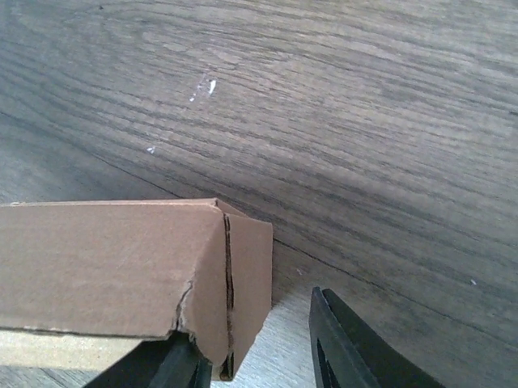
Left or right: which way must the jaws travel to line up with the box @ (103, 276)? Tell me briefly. Easy: left.
